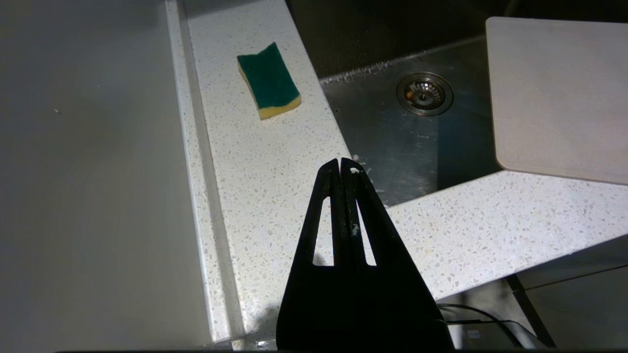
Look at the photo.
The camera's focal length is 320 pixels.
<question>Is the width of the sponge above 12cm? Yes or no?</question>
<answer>No</answer>
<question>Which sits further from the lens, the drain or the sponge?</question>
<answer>When the sponge and the drain are compared by camera distance, the farther is the drain.</answer>
